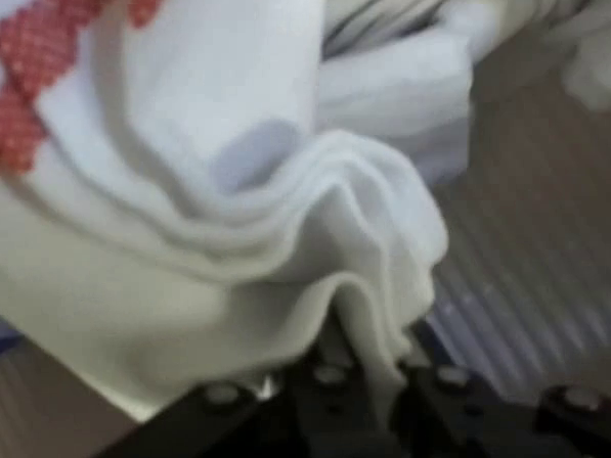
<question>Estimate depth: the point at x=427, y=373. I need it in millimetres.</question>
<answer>The depth is 136 mm.</answer>
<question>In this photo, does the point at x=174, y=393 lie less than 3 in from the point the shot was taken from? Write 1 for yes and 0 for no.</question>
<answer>0</answer>
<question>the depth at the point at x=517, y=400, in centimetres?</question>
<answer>It's about 41.6 cm away.</answer>
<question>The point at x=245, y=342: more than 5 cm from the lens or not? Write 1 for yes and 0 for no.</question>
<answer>1</answer>
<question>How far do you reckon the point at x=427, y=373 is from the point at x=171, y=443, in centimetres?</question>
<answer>roughly 5.1 cm</answer>
